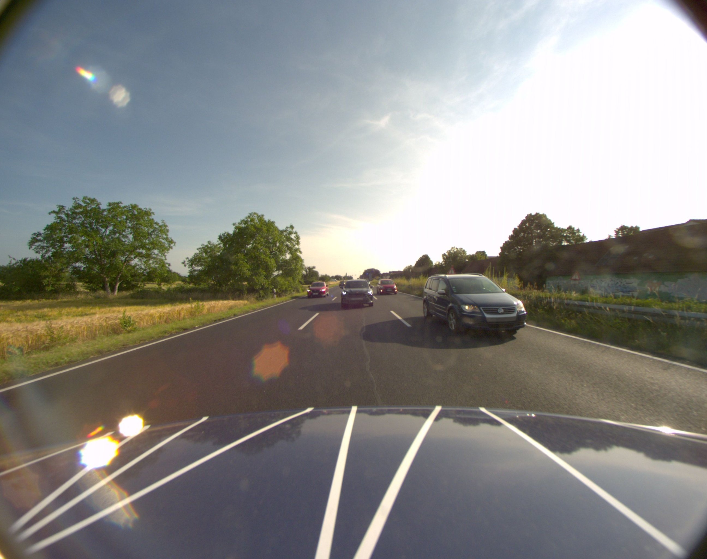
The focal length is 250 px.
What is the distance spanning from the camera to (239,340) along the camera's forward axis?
7.30m

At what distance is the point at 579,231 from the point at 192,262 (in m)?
54.3

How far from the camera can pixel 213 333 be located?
8483mm

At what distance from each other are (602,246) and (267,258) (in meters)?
37.5

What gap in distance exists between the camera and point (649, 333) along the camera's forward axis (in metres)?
5.65

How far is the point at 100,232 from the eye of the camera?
2621 cm

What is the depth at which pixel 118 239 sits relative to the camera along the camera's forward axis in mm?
28452

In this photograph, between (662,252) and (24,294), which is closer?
(662,252)

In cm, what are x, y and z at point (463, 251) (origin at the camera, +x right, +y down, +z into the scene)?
(2891, -820, 6633)

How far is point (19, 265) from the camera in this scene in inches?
1048

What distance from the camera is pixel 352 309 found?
13.9 m

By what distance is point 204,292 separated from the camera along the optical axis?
28988 millimetres

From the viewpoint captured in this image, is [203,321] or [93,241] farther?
[93,241]

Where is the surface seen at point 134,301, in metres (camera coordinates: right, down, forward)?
(-19.53, 1.72, 22.04)

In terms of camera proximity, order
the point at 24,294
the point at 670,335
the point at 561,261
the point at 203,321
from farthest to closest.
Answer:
1. the point at 561,261
2. the point at 24,294
3. the point at 203,321
4. the point at 670,335

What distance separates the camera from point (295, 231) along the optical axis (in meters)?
30.0

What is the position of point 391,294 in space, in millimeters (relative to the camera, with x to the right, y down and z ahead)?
(3864, 1287, 26434)

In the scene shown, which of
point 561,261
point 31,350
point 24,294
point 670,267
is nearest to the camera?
point 31,350

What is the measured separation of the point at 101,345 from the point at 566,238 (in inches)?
1883

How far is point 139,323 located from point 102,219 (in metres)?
22.9

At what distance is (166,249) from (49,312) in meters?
15.7

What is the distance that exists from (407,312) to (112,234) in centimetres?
3226

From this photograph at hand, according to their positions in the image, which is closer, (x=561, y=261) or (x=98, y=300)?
(x=98, y=300)
